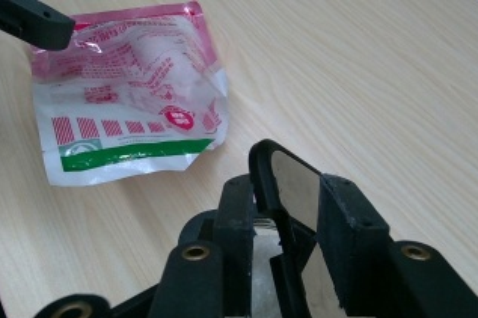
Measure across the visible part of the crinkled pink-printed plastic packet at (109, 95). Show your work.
True size ~ 13.9 cm
Endpoints: (34, 108), (223, 77)
Size in the image = sqrt((223 - 34)**2 + (108 - 77)**2) = 192 px
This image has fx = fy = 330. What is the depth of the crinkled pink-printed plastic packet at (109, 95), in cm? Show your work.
Depth = focal length * true size / size in the image = 330 * 13.9 / 192 = 23.9 cm
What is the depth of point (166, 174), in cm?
25.8
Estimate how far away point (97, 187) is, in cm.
24.7
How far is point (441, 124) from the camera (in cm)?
31.7
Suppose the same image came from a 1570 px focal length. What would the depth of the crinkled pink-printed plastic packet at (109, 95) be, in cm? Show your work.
Depth = focal length * true size / size in the image = 1570 * 13.9 / 192 = 113.7 cm
